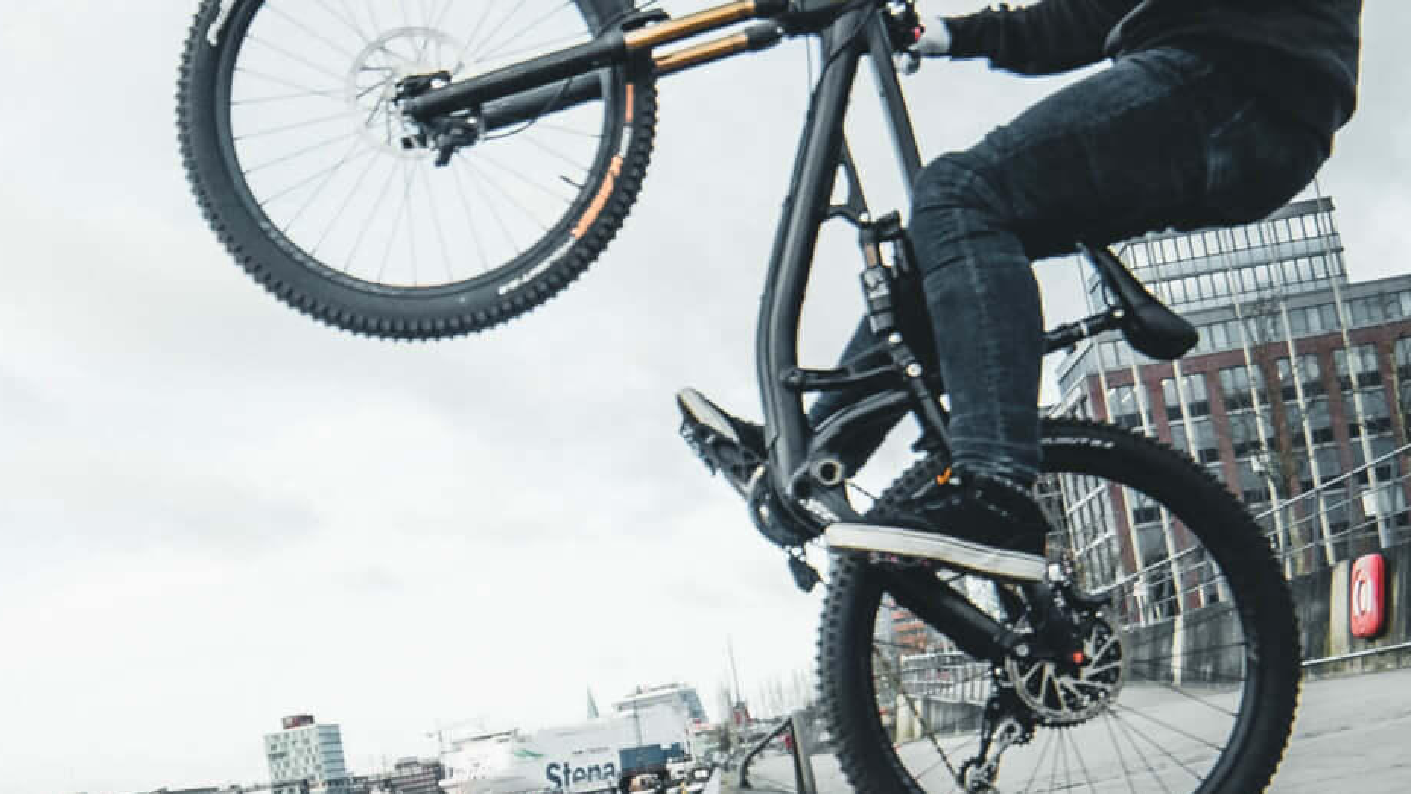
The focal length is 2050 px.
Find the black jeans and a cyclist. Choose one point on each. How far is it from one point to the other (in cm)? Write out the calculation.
Black jeans: at (1080, 196), depth ≈ 282.9 cm
Cyclist: at (1138, 34), depth ≈ 284.4 cm
Gap in the image plane ≈ 24.3 cm
Depth gap = 284.4 - 282.9 = 1.5 cm
Straight-line distance = √(gap in the image plane² + depth gap²) = √(24.3² + 1.5²) = 24.3 cm
